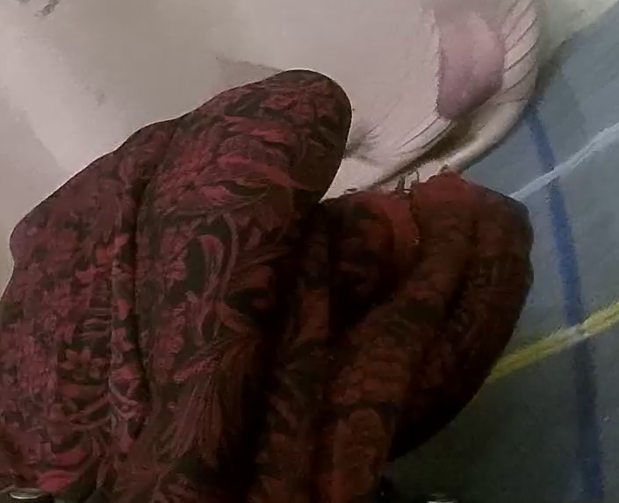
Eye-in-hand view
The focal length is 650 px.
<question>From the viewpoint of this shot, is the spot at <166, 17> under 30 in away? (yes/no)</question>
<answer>yes</answer>
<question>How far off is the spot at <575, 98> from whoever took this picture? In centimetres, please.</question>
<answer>32.1 cm</answer>
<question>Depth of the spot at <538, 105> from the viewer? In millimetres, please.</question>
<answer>347 mm</answer>
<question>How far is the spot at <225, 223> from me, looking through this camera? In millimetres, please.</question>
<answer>116 mm</answer>
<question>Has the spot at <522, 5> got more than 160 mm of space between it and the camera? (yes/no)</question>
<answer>yes</answer>
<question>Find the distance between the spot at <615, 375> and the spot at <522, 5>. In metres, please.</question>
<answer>0.219 m</answer>
